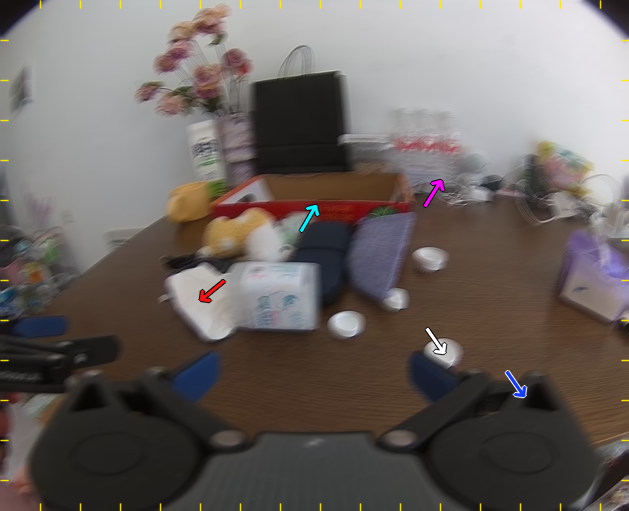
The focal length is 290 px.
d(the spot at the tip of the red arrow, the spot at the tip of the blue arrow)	0.317 m.
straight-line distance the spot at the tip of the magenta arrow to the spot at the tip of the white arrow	0.645 m.
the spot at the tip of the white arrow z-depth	0.242 m.
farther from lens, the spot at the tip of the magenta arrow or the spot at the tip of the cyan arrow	The spot at the tip of the magenta arrow.
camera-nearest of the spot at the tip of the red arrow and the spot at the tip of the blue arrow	The spot at the tip of the blue arrow.
